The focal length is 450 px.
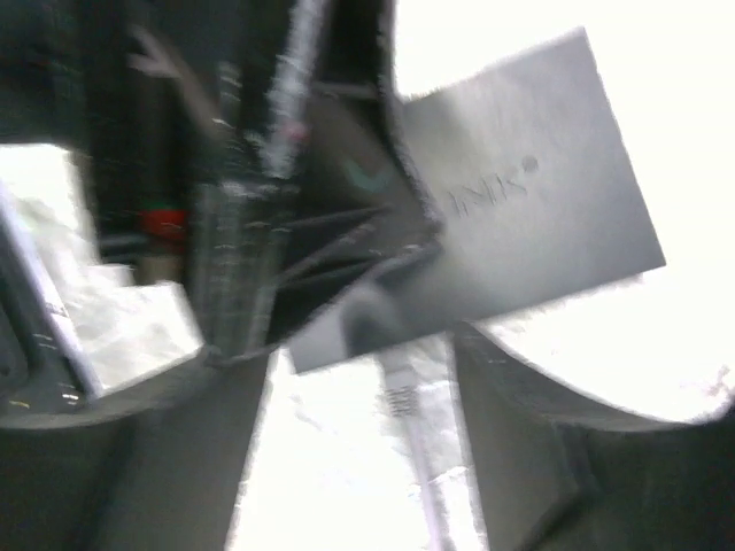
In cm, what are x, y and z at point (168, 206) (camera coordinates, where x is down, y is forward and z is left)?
(-1.5, 9.8, 4.5)

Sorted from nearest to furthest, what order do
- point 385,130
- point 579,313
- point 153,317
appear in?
1. point 385,130
2. point 579,313
3. point 153,317

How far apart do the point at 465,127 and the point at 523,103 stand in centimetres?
2.4

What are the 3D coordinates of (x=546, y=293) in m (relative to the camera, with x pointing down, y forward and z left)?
(0.008, 0.181, -0.068)

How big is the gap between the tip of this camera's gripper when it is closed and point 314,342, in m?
0.056

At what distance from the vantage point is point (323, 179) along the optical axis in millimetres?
102

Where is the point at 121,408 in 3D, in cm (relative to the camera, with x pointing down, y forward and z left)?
(2.2, 7.4, 4.2)

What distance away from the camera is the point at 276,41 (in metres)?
0.065

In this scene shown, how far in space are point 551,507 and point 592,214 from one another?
140mm

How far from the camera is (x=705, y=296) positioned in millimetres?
192

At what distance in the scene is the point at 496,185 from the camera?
184 mm

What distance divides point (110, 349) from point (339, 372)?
0.132 meters

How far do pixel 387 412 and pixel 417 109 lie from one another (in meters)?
0.140

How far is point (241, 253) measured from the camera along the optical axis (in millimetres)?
82

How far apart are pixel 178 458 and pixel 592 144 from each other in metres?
0.176

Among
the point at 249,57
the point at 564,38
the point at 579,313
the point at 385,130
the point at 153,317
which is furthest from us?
the point at 153,317

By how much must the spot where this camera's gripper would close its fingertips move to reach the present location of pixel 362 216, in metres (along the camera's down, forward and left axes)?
(-0.033, -0.032, -0.002)

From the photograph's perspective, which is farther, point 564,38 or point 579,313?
point 579,313

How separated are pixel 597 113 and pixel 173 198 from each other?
160 mm

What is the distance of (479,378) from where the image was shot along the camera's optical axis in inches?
4.23

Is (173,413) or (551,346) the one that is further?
(551,346)

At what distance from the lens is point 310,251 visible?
0.104 m

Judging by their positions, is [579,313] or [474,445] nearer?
[474,445]

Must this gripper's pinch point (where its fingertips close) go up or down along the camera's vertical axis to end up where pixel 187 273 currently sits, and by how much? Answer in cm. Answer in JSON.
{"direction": "up", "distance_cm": 1.8}

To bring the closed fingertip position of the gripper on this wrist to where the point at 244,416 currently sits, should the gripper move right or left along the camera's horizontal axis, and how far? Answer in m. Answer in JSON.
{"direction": "left", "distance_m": 0.029}

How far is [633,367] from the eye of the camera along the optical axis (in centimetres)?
19.7

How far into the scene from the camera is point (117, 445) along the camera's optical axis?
0.202 ft
